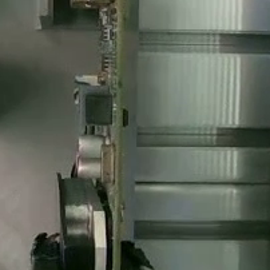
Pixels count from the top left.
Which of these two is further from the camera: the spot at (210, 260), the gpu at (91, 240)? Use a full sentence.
For the spot at (210, 260) versus the gpu at (91, 240), the deeper object is the spot at (210, 260).

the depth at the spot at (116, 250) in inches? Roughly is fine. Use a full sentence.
The distance from the camera to the spot at (116, 250) is 5 inches.

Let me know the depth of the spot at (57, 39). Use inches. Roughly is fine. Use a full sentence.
The spot at (57, 39) appears at a camera distance of 8 inches.

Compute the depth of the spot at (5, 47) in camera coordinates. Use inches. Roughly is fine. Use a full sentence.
From the viewpoint of this photo, the spot at (5, 47) is 8 inches away.

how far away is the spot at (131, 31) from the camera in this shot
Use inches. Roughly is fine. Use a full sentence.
The picture puts the spot at (131, 31) at a depth of 9 inches.

